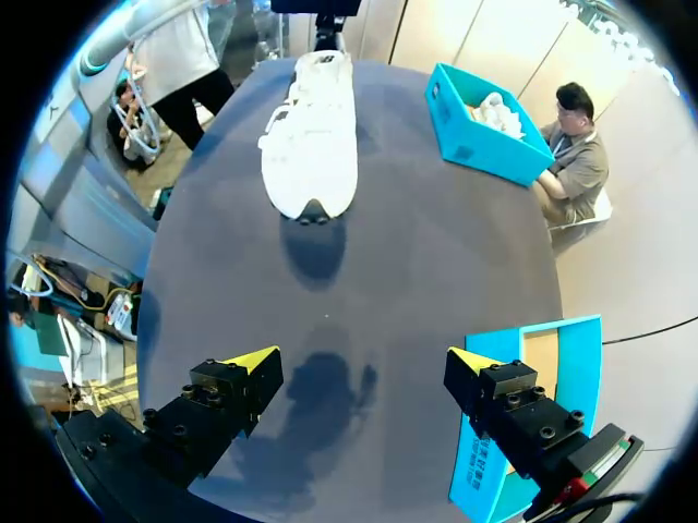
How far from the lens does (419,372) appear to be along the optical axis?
1.131 feet

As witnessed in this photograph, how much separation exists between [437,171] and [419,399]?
0.475 m

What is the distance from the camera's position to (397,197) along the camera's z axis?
0.440 m

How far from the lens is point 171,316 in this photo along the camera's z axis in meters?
0.303

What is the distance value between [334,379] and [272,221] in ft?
0.954

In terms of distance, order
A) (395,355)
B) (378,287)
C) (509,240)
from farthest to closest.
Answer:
(509,240)
(378,287)
(395,355)

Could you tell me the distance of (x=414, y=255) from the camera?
40.7cm

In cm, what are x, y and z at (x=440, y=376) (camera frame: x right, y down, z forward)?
(12.8, 18.5, 34.7)

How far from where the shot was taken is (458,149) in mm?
458

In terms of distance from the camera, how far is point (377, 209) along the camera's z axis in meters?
0.424

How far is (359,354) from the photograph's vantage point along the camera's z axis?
342mm

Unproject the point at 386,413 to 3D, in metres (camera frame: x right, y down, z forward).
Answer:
(0.035, 0.235, 0.317)

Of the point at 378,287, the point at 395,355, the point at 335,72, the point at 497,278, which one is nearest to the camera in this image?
the point at 335,72

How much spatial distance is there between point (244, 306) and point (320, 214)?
0.242 m

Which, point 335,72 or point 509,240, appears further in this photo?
point 509,240

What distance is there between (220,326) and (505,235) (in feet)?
1.990

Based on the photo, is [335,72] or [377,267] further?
[377,267]

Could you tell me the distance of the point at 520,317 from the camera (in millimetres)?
402

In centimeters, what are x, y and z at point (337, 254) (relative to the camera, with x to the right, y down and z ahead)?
(-4.6, -2.3, 38.6)

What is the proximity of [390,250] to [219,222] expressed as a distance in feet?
1.082

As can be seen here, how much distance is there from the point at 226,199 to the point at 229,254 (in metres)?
0.123

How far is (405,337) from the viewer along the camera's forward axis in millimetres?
360

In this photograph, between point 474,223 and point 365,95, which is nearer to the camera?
point 474,223
